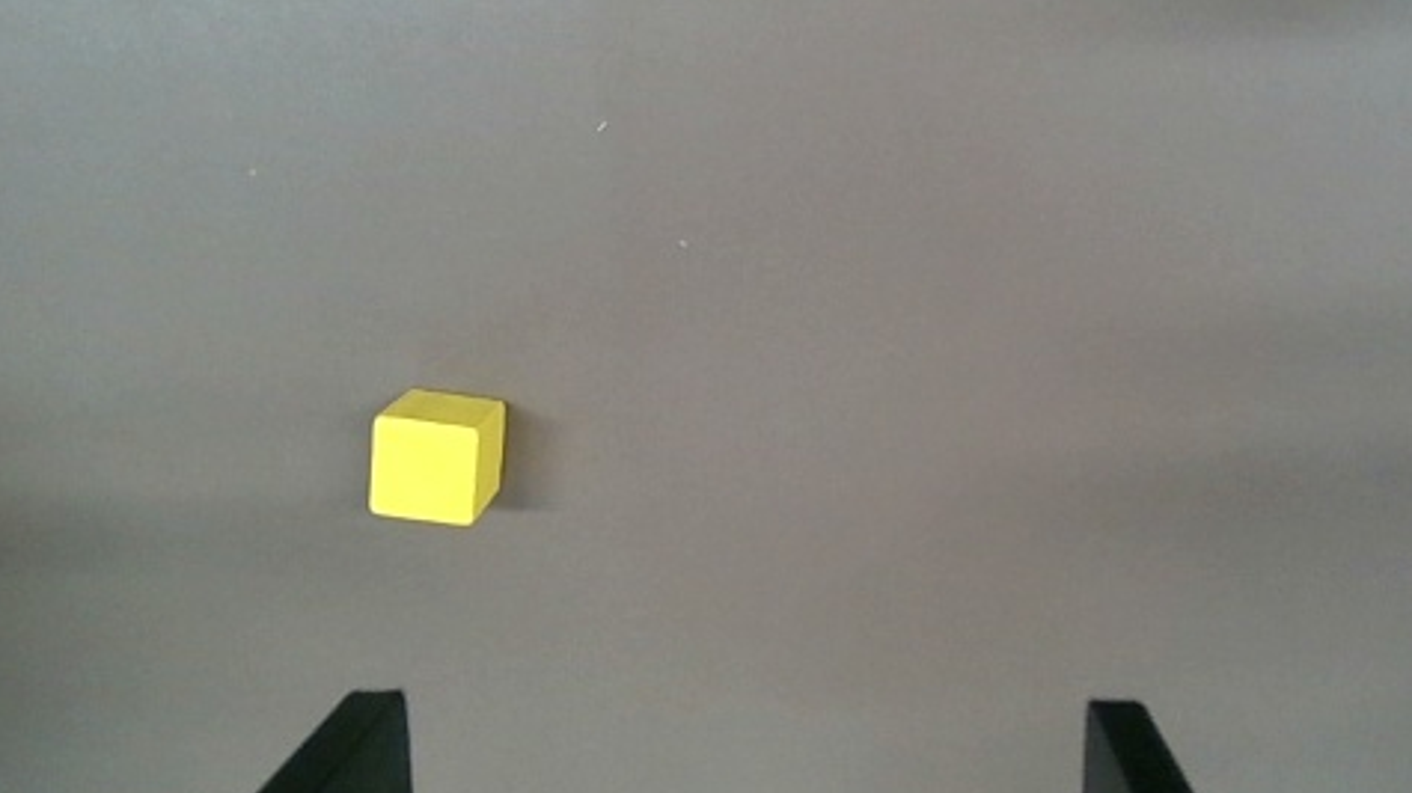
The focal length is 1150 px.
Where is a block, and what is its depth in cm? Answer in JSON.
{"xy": [435, 455], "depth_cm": 53.6}
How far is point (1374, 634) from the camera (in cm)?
60.8
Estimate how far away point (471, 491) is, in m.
0.54
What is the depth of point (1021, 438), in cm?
58.7
